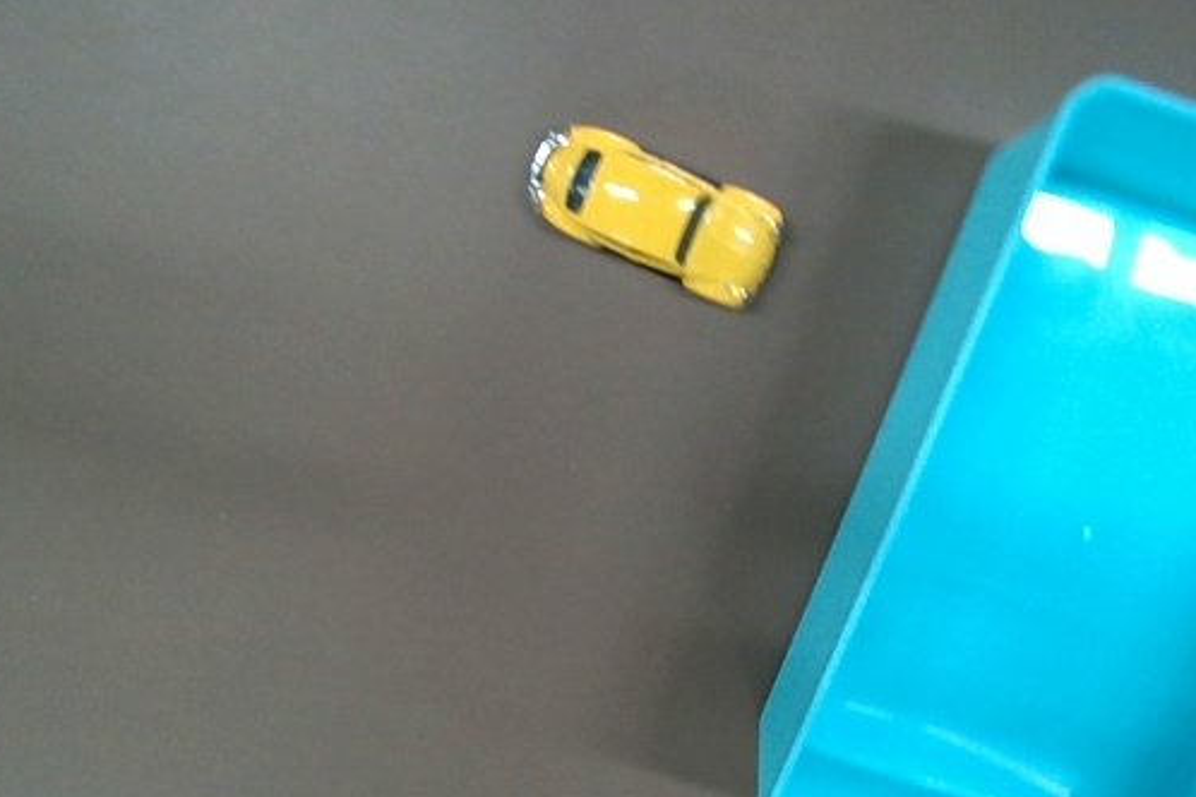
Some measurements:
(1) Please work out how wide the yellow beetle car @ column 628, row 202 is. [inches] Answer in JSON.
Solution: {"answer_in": 1.7}
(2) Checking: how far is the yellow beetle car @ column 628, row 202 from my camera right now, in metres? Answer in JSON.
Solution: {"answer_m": 0.389}
